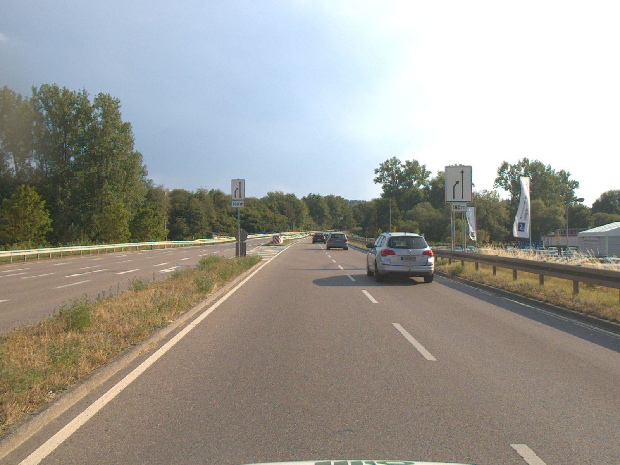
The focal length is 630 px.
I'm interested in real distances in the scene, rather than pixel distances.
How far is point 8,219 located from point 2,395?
7171cm

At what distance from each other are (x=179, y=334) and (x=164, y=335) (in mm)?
265

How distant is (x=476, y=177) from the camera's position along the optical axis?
28440 mm

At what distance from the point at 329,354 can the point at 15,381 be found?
3630 mm

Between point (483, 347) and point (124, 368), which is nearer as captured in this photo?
point (124, 368)

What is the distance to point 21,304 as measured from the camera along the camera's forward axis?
1412 cm

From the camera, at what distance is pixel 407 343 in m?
8.61

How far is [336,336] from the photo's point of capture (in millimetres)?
9136

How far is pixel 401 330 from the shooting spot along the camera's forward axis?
977 cm

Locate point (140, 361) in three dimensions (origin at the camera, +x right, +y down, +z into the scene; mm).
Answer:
(-1973, 1428, 7360)

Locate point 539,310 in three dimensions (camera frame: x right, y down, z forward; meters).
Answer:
(4.61, 1.49, 12.43)

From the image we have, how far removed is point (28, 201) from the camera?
6947cm

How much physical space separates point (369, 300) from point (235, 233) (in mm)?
16509

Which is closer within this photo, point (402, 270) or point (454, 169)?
point (402, 270)

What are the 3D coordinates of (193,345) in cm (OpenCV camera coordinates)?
(-156, 144, 848)

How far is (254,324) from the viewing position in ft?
33.7

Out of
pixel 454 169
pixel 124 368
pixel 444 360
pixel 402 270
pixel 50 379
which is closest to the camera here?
pixel 50 379

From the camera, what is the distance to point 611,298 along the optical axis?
12.1 metres

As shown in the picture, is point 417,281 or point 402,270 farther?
point 417,281

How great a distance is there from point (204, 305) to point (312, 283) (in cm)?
637

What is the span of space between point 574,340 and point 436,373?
3.26 meters

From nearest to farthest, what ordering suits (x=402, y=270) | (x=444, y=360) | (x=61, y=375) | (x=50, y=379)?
(x=50, y=379) < (x=61, y=375) < (x=444, y=360) < (x=402, y=270)

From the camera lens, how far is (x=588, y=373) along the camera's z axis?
6.81m
